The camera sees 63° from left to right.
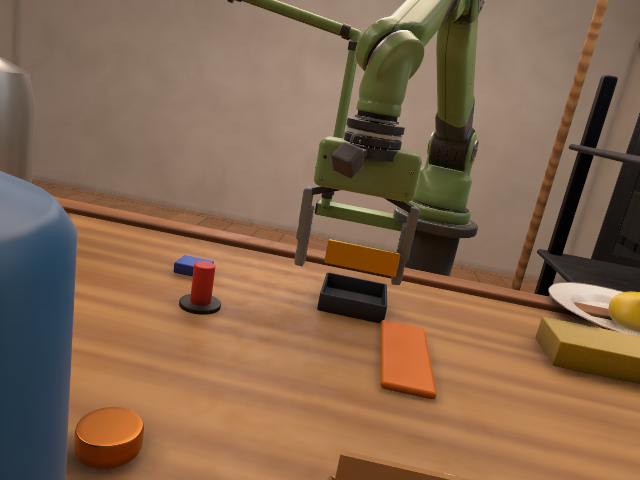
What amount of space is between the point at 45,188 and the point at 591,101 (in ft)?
14.17

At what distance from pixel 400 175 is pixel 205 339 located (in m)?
0.26

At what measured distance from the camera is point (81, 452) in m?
0.31

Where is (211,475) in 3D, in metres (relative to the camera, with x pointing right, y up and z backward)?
(-0.068, -0.147, -0.324)

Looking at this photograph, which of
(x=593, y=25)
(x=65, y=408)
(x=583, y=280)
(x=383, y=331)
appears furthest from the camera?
(x=593, y=25)

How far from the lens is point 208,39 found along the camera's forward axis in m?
4.01

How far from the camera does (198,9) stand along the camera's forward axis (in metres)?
3.97

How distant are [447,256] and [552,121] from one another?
3.35 meters

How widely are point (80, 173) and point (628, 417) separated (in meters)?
4.63

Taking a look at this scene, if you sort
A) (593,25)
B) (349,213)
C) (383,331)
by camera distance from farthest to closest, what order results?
(593,25) > (349,213) > (383,331)

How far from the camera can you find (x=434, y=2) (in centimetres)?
57.8

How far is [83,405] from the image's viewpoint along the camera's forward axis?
366mm

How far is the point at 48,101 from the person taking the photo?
14.068ft

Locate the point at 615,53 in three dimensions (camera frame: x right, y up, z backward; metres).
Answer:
(2.117, 1.336, -3.715)

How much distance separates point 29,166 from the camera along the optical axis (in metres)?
0.63

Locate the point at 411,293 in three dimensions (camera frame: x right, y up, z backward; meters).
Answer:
(0.125, -0.073, -0.707)

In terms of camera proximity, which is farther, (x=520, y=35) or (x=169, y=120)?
(x=169, y=120)

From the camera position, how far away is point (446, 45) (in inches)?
30.76

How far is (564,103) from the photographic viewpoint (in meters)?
3.84

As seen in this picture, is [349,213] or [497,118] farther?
[497,118]

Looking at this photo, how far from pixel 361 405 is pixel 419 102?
3.79m

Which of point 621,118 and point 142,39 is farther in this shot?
point 142,39

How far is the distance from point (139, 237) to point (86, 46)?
13.347ft
